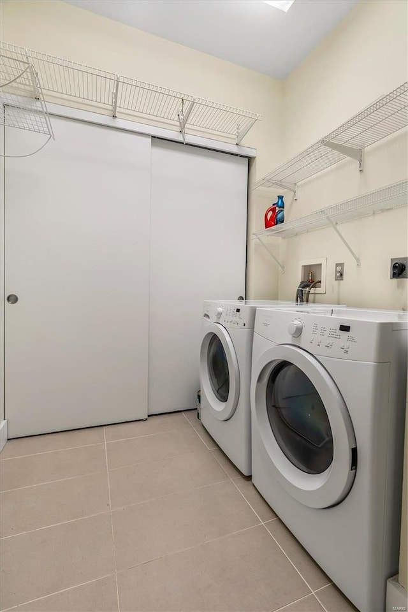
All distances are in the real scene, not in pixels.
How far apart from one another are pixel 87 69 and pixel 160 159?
2.22 feet

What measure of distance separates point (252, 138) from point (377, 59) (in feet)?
3.09

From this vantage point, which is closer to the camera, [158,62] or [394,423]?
[394,423]

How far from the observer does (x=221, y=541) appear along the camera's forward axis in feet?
3.50

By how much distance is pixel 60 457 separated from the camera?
159cm

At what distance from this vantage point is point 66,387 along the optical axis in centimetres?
186

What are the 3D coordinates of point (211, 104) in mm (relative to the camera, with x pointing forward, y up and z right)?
(1820, 1354, 53)

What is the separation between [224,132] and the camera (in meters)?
2.19

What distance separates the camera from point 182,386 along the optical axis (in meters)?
2.20

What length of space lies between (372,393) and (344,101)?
6.20 feet

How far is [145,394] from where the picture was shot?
205cm

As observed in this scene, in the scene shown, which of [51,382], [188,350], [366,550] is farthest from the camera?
[188,350]

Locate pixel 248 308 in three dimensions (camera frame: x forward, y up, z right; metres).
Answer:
(1.37, -0.01, 0.22)

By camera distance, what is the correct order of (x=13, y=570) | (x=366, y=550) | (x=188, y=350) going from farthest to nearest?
(x=188, y=350), (x=13, y=570), (x=366, y=550)

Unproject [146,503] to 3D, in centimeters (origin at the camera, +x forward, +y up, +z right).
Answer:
(125, -91, -26)

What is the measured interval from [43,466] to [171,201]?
1912 millimetres

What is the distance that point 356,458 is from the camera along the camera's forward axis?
0.78 metres

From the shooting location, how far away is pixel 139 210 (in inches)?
77.5

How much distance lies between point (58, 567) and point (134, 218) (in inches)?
73.0

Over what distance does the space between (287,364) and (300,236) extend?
1.37 meters

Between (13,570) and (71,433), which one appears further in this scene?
(71,433)

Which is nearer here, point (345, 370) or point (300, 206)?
point (345, 370)

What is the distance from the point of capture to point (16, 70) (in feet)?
5.34
